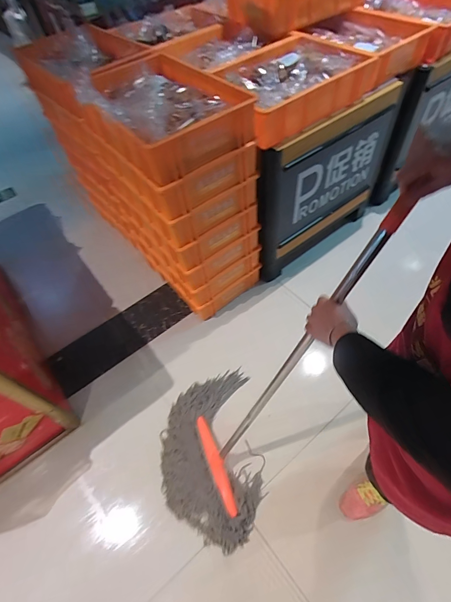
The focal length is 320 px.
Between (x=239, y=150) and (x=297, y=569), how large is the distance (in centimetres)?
134.2

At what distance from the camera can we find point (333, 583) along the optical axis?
0.967m

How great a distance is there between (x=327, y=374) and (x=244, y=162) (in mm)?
880

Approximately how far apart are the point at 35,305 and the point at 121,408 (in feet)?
2.758

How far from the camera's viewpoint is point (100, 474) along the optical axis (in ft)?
3.964

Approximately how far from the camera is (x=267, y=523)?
1043mm

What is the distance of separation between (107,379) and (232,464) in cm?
65.3

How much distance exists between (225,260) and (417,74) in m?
1.048

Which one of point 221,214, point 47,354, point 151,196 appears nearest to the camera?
point 151,196

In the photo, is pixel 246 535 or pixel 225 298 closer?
pixel 246 535

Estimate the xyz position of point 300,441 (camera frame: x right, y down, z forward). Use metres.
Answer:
(0.290, 0.540, 1.205)

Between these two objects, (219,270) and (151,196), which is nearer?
(151,196)

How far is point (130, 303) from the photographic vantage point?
5.534 ft

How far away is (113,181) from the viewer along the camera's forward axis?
1.393m

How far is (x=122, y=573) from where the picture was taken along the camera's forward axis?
1019 mm

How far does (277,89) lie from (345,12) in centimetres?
57.0

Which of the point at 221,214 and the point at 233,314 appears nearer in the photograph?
the point at 221,214

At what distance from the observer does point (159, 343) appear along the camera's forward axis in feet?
4.876

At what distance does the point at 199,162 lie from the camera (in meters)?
0.972

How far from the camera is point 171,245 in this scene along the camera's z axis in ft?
3.825

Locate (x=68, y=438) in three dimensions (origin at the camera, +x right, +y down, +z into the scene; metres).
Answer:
(-0.638, 0.559, 1.293)

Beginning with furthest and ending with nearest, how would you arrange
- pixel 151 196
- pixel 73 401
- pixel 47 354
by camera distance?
1. pixel 47 354
2. pixel 73 401
3. pixel 151 196

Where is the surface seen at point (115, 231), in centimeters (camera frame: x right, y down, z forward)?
(-65.8, -41.2, 192.6)
